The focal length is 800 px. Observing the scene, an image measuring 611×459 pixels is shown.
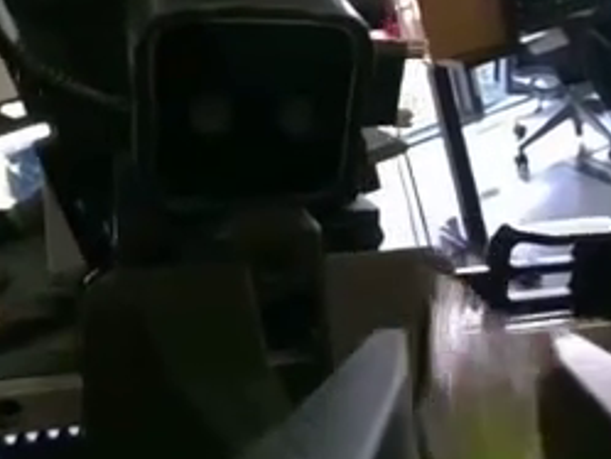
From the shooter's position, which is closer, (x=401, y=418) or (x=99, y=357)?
(x=401, y=418)

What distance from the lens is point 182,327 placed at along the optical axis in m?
0.151

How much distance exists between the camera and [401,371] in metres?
0.089

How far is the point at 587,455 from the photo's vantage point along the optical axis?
80 millimetres

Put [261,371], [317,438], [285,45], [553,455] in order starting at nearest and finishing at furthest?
[317,438]
[553,455]
[261,371]
[285,45]

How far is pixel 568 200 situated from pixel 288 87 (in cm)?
293.5

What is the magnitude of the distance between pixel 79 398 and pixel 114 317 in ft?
0.081

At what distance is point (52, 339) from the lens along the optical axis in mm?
980

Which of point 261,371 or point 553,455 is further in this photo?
point 261,371

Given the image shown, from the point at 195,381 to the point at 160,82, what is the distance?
0.064 metres

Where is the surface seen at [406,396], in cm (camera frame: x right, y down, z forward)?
(1.1, 1.8, 8.8)

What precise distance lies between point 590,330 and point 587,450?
0.118 meters

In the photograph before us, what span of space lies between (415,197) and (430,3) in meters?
0.951

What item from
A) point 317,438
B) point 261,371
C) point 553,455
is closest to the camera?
point 317,438

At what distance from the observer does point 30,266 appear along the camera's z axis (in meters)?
1.158

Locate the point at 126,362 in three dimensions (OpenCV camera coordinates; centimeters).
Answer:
(-3.2, 2.4, 15.2)

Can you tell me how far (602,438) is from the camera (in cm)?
7.6

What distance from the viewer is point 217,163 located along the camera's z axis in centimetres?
18.2

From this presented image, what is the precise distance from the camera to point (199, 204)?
7.14 inches

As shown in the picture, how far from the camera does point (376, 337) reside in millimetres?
101

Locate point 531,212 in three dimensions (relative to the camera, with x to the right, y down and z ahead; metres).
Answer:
(0.859, -0.065, 2.940)

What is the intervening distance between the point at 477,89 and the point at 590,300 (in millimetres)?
3574

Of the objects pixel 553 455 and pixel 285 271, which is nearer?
pixel 553 455
